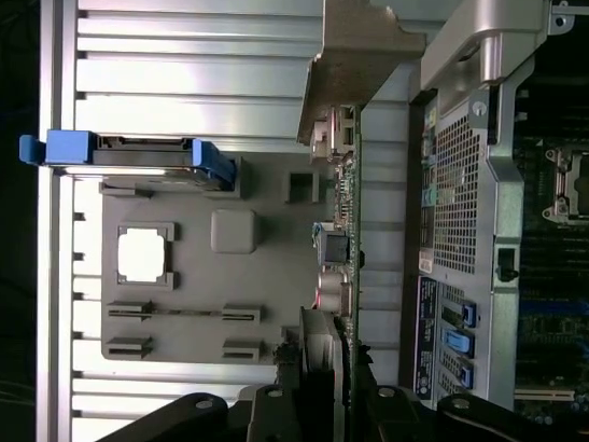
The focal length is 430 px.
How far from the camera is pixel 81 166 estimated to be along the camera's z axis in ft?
0.879

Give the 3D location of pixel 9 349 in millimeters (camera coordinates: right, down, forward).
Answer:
(-874, 394, 1275)

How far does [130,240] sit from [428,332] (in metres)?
0.295

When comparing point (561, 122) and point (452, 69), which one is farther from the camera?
point (561, 122)

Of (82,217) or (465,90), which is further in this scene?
(82,217)

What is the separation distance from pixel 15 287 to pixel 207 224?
3.812ft

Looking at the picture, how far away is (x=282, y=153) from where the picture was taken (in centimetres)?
41.5

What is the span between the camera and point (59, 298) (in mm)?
423

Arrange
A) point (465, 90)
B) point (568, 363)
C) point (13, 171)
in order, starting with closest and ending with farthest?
1. point (465, 90)
2. point (568, 363)
3. point (13, 171)

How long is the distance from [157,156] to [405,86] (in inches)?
10.23

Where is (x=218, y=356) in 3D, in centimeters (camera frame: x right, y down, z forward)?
(-7.5, 13.2, 41.0)

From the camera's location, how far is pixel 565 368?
39.3 cm

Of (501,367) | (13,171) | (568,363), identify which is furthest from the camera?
(13,171)

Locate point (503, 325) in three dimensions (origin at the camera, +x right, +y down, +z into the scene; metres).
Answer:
(0.125, 0.062, 0.248)

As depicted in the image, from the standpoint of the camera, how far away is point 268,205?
1.358 feet

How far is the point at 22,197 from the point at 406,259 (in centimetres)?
127.0

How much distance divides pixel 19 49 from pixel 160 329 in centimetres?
125.1

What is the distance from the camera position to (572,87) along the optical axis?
394mm

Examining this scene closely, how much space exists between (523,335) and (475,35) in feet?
0.928

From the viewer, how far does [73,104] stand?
42.5 centimetres

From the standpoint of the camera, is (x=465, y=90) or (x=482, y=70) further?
(x=465, y=90)

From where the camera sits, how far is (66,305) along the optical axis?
42.2 centimetres

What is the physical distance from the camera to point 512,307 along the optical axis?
0.248 m
